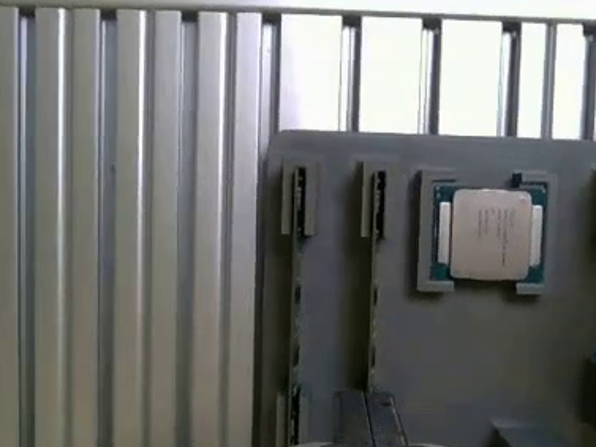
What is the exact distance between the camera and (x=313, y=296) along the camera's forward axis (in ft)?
1.006

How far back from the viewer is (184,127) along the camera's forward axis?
1.045ft

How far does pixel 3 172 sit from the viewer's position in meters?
0.317

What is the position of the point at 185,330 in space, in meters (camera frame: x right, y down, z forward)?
(-0.057, 0.055, 0.319)

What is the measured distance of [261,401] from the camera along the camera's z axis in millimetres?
315

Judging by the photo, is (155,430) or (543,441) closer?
(543,441)

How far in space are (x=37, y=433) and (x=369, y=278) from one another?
188 mm

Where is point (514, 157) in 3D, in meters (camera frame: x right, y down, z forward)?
(0.106, -0.032, 0.303)

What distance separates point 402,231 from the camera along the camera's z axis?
0.303 m

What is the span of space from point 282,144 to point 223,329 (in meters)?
0.098

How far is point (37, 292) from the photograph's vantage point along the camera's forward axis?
31.8 centimetres

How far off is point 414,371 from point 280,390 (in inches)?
2.66

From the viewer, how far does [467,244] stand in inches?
11.41

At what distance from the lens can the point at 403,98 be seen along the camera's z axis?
0.311 meters

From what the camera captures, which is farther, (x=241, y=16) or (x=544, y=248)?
(x=241, y=16)

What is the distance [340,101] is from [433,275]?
3.85 inches

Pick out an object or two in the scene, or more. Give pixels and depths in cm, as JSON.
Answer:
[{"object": "grey holder", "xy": [478, 362], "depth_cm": 30.5}]
